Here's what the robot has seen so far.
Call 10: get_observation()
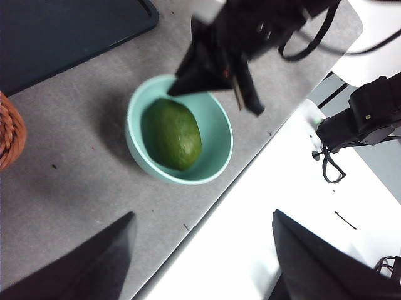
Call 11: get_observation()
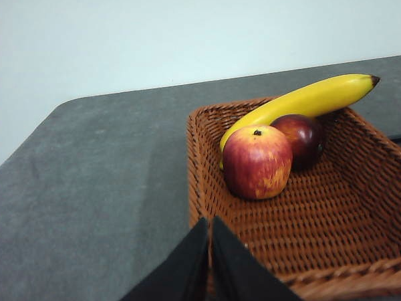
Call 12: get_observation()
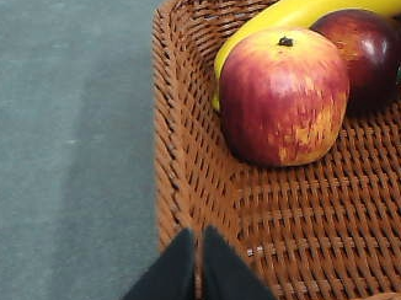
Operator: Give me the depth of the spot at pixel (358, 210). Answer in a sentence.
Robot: It's roughly 28.4 centimeters from the lens.
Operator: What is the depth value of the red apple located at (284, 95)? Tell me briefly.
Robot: Somewhere near 27.2 centimeters.
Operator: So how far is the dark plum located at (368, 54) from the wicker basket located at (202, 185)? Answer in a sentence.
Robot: That's roughly 13.4 centimeters.
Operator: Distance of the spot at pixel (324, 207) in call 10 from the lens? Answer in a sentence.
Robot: It's about 47.3 centimeters away.
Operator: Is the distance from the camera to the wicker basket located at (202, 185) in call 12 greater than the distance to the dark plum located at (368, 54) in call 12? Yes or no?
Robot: no
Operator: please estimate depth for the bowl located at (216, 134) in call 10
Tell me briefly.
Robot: Roughly 35.4 centimeters.
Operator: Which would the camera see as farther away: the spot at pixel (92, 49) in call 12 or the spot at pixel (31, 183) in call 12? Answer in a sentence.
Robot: The farther one is the spot at pixel (92, 49) in call 12.
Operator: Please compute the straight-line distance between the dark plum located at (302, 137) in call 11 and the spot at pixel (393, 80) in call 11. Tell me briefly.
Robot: Just about 39.8 centimeters.
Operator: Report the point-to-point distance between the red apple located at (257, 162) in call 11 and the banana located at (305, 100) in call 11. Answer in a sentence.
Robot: I'd say 12.6 centimeters.
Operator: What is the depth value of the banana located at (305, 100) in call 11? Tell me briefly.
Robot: Looks like 35.3 centimeters.
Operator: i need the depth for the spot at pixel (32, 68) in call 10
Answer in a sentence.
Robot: The spot at pixel (32, 68) in call 10 sits about 30.9 centimeters away.
